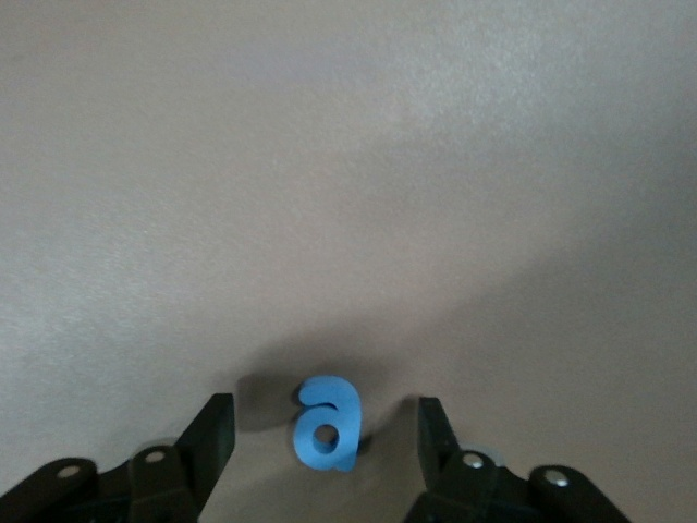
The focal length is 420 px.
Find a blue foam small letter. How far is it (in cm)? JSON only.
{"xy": [330, 398], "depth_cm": 15.0}
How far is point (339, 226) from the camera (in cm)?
15.2
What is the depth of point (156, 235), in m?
0.150
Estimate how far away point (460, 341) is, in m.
0.157
